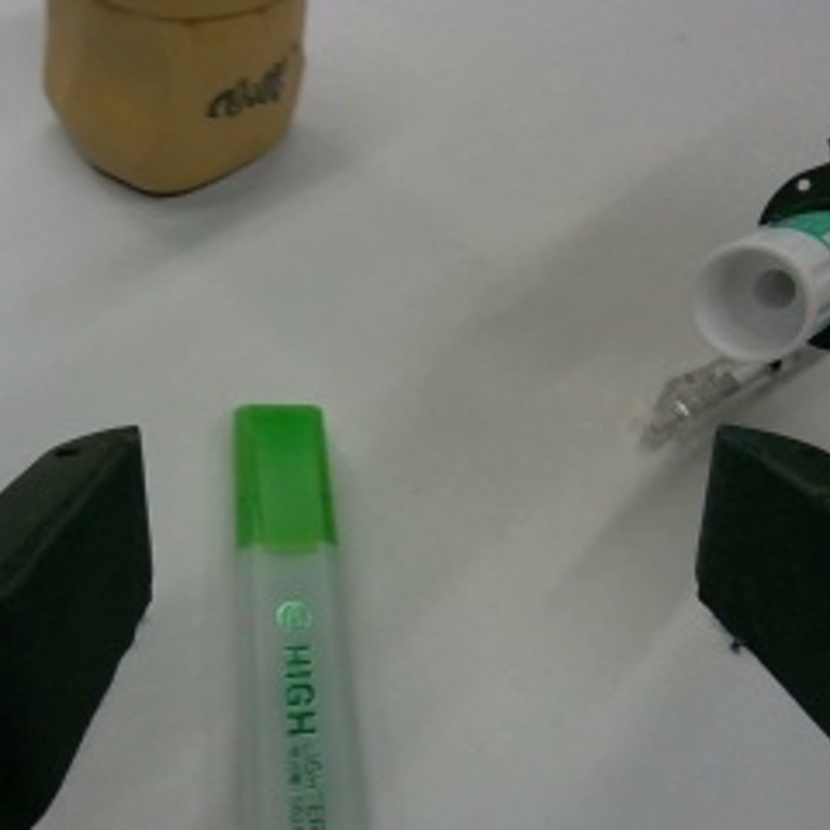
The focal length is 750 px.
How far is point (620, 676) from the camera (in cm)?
18.6
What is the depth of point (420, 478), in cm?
20.6
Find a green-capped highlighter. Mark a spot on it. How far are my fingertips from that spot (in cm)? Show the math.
Where the fingertips would meet: pixel (429, 465), depth ≈ 11.4 cm
Green-capped highlighter: pixel (292, 586), depth ≈ 16.9 cm
Forward = object depth − fingertip depth = 16.9 − 11.4 = 5.5 cm
Right of the fingertips ≈ -2.6 cm
Down from the fingertips ≈ 3.1 cm
Total distance = √(forward² + right² + down²) = √(5.5² + (-2.6)² + 3.1²) = 6.8 cm
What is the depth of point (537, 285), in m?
0.256
